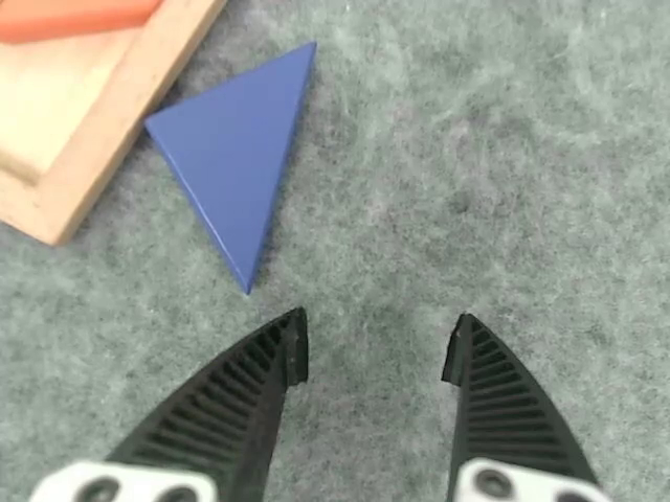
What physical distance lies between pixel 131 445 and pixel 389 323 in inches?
2.95

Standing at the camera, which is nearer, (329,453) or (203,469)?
(203,469)

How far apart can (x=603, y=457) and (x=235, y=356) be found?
0.413ft

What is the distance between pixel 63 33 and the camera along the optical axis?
110 millimetres

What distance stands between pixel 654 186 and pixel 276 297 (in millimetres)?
126

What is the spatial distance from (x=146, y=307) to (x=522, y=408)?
3.59 inches

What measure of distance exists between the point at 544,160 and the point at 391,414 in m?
0.088

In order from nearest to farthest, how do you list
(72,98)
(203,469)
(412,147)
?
1. (203,469)
2. (72,98)
3. (412,147)

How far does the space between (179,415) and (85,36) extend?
0.091 m

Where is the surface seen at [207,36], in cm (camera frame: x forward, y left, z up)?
(12.3, 3.1, 5.4)

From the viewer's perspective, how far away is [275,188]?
118 millimetres

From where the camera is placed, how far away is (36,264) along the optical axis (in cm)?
11.6

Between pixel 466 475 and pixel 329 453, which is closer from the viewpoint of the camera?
pixel 466 475

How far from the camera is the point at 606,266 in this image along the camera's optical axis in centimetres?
15.0

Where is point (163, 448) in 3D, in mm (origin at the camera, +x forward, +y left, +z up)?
(81, 28, -34)

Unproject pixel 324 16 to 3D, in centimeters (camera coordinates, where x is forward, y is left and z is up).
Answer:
(13.0, 0.2, 6.2)

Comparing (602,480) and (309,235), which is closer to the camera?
(309,235)

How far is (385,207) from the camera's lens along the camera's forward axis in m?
0.134

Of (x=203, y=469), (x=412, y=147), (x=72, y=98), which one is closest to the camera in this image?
(x=203, y=469)

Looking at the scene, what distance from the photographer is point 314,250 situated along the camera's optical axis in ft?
0.428

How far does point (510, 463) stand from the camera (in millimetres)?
87

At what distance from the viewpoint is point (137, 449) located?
0.264ft

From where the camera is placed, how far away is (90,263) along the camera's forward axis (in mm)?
118
